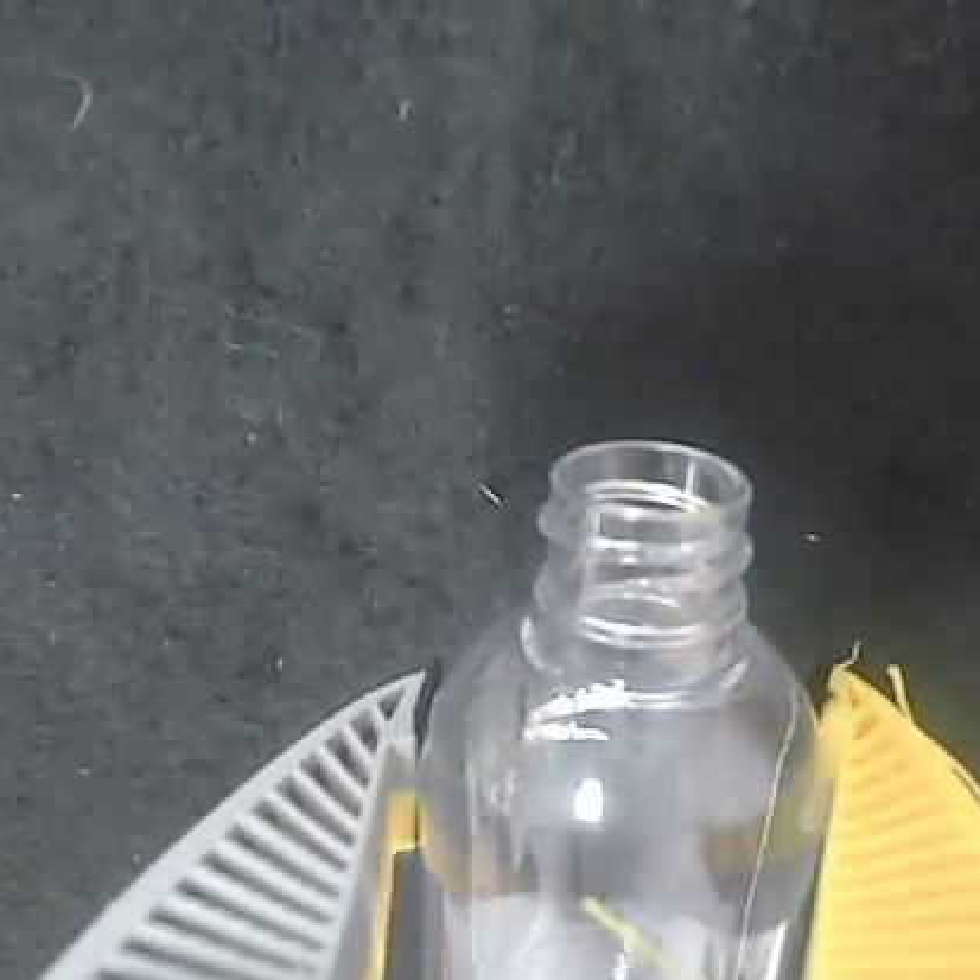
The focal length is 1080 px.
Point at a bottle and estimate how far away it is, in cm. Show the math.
Pixel: (630, 793)
Endpoints: (421, 790), (829, 790)
Apparent span = 829 - 421 = 408 px
Actual span ≈ 4.5 cm
Depth = focal length · actual span / apparent span = 1080 · 4.5 / 408 = 11.9 cm
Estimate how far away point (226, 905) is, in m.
0.094
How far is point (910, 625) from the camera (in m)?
0.157
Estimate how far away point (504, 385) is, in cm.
14.3
